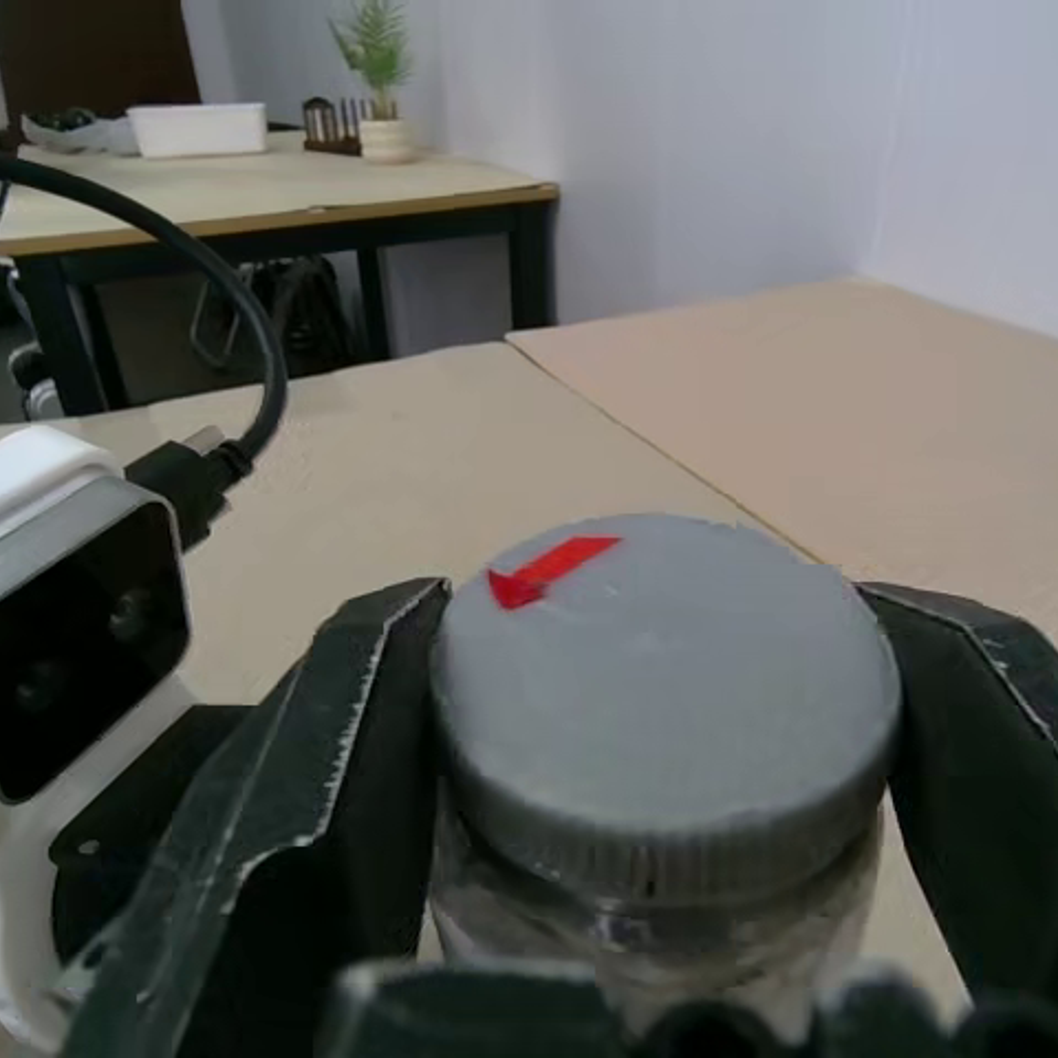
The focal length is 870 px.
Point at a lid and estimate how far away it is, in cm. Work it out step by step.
Pixel: (662, 686)
Opposite edges: (439, 708), (898, 708)
Size in the image = 898 - 439 = 459 px
Real size ~ 4.2 cm
Distance = focal length * real size / size in the image = 870 * 4.2 / 459 = 8.0 cm
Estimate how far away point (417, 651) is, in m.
0.085
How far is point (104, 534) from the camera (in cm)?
12.6
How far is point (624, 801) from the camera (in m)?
0.071
